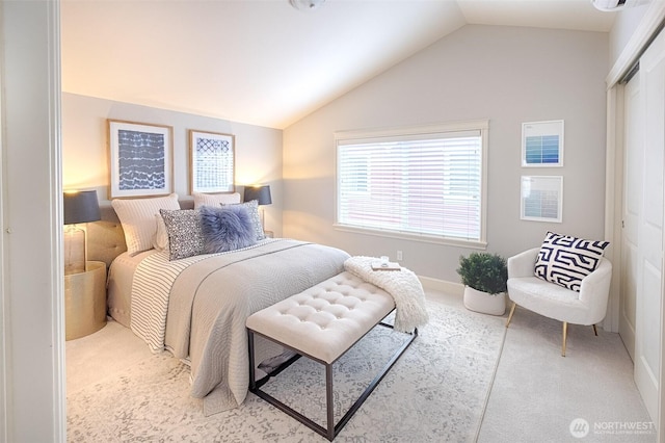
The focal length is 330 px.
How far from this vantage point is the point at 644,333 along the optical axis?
6.31 ft

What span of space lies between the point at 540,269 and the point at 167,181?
148 inches

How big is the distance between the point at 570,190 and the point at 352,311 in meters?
2.35

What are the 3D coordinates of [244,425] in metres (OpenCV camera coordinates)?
(-0.47, 1.08, 1.75)

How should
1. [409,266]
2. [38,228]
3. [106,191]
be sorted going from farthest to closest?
[409,266] > [106,191] > [38,228]

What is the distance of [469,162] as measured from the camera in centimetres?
351

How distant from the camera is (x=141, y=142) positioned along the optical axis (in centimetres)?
332

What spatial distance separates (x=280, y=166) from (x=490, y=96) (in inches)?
115

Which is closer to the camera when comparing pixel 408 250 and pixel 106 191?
pixel 106 191

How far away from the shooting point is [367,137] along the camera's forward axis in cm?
415

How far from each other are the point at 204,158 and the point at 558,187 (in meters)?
3.73

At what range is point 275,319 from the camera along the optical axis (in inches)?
75.1

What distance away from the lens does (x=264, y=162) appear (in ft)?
15.4

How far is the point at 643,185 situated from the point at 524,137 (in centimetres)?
131

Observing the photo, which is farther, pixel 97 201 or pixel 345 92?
pixel 345 92

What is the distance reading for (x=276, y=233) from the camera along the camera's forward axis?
16.3 ft

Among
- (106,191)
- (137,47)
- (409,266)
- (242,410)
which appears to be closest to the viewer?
(242,410)

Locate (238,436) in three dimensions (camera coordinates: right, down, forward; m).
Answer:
(-0.48, 1.09, 1.67)

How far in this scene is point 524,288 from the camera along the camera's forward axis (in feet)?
8.73

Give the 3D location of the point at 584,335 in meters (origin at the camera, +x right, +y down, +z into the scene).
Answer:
(2.08, 0.94, 2.72)

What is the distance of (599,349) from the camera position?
2488 millimetres

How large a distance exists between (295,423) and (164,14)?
9.05 feet

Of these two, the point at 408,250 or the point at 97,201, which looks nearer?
the point at 97,201
